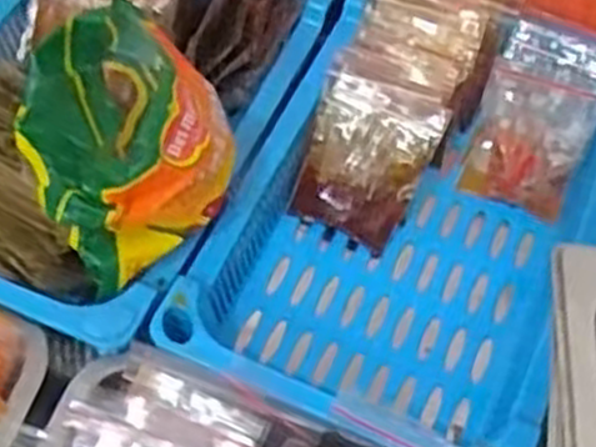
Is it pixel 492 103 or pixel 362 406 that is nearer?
pixel 362 406

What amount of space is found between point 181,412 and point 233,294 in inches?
3.66

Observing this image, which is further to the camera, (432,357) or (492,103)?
(492,103)

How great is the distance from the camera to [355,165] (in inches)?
22.68

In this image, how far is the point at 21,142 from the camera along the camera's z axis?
504 millimetres

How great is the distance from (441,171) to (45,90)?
0.250m

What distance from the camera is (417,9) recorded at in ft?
2.018

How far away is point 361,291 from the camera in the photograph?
0.577 metres

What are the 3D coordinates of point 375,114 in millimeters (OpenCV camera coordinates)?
(46, -65, 577)

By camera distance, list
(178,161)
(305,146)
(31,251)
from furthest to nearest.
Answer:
(305,146), (31,251), (178,161)

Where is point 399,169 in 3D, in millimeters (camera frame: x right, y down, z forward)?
(60, -32, 576)

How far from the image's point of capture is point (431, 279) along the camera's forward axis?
58.3 centimetres

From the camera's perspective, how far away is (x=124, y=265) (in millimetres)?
505

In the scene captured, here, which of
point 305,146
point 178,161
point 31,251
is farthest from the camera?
point 305,146

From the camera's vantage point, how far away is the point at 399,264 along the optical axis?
0.588m

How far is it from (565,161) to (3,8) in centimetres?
36.8

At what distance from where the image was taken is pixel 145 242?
20.11 inches

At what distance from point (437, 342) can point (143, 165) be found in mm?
208

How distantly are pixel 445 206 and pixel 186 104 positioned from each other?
213 mm

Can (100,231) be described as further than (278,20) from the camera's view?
No

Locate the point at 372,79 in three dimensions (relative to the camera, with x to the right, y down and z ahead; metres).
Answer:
(0.044, -0.085, 0.578)

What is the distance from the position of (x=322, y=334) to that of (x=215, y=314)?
0.064 m

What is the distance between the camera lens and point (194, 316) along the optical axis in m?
0.501
